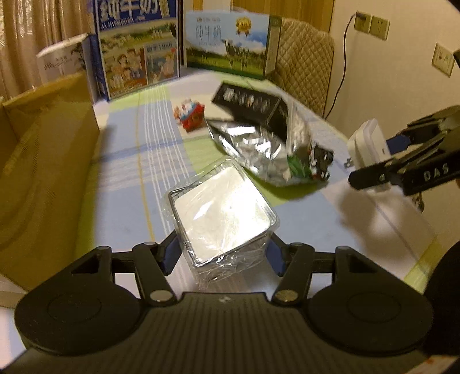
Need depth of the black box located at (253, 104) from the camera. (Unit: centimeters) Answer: 28.7 centimeters
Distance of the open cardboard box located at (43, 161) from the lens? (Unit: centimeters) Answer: 15.4 centimeters
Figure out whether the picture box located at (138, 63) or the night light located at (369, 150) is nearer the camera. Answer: the night light
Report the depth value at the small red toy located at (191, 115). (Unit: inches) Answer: 13.7 inches
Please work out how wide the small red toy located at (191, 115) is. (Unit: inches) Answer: 2.0 inches
